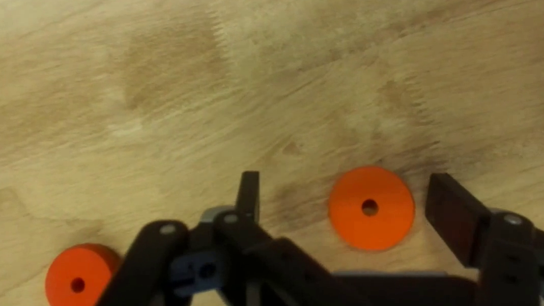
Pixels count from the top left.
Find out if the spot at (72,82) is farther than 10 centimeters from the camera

Yes

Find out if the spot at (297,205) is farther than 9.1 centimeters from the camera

Yes

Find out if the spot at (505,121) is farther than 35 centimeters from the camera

No

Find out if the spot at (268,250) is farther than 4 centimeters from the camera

Yes

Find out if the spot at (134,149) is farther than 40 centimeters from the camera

No

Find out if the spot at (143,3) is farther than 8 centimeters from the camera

Yes

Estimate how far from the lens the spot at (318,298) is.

Roughly 7.8 centimeters from the viewpoint.

